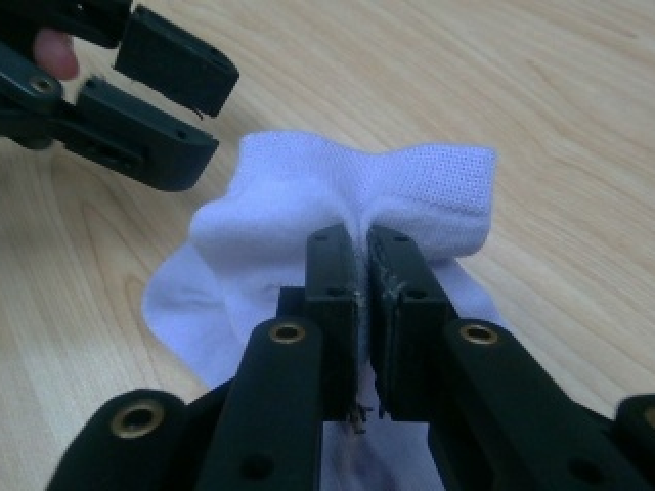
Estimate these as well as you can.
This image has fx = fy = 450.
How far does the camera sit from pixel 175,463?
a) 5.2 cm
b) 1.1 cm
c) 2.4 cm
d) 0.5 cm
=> a
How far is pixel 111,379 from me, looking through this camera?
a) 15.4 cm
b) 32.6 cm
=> a
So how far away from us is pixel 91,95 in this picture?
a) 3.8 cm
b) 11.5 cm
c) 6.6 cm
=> b
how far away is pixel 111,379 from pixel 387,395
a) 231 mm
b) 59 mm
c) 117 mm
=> c
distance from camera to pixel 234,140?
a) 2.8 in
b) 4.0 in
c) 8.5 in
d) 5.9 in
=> c
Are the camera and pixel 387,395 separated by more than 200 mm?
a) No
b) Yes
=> a
